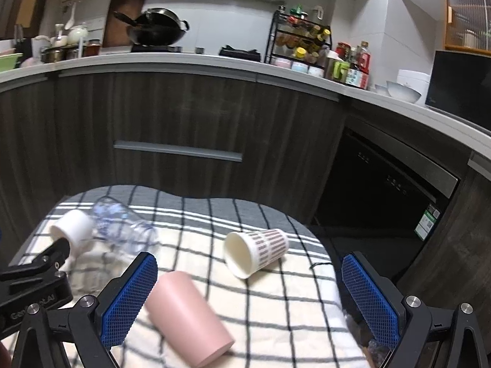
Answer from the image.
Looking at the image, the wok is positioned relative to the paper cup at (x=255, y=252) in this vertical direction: up.
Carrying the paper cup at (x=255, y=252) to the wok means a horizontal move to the left in the frame.
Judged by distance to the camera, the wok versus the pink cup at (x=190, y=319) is farther.
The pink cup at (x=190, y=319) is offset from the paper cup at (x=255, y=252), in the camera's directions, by 71 millimeters left, 47 millimeters down and 111 millimeters back.
